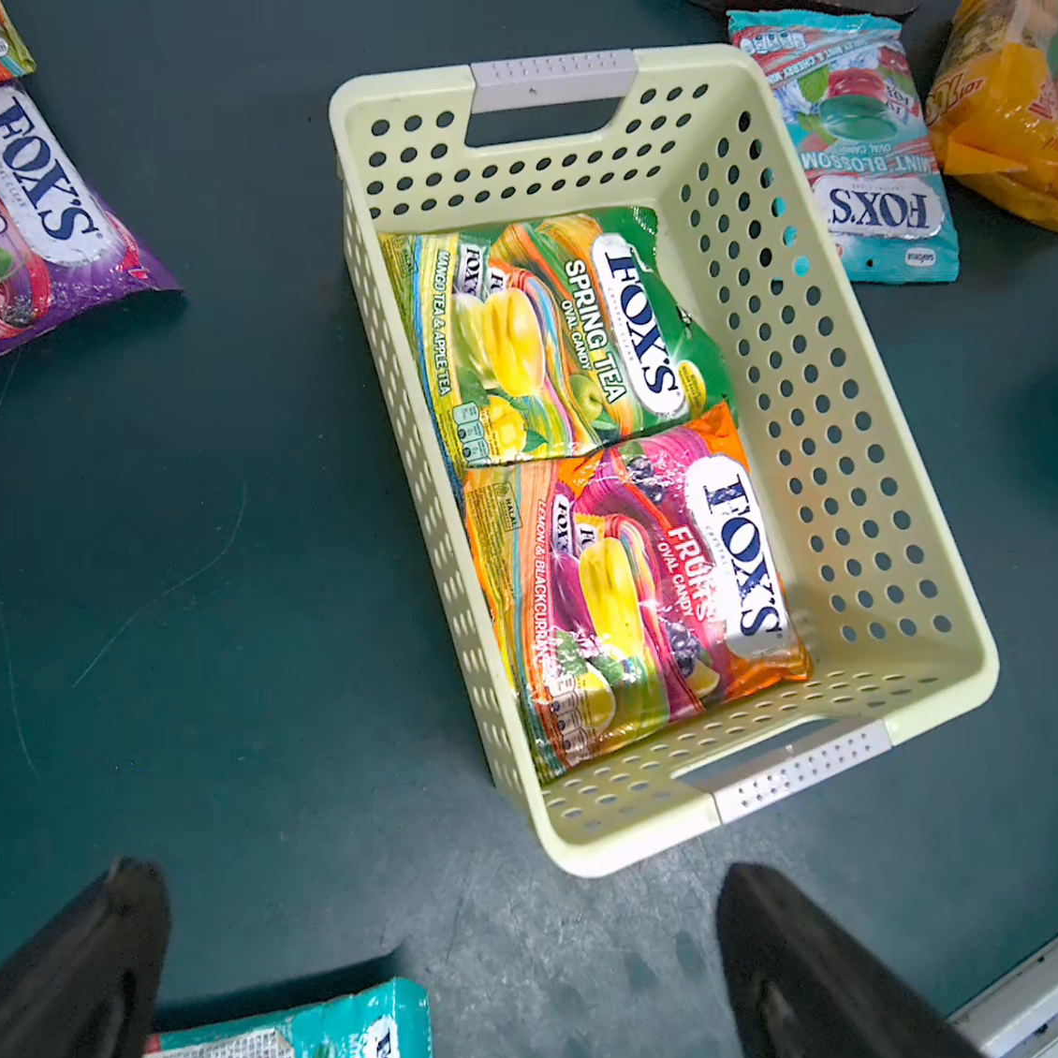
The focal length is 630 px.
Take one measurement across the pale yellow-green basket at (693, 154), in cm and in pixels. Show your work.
Physical span ≈ 29.6 cm
Opposite edges: (485, 64), (778, 798)
Span in the image = √((778 − 485)² + (798 − 64)²) = 790 px
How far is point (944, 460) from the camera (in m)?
0.37
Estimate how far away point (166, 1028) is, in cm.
24.6
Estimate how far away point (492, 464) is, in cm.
29.9
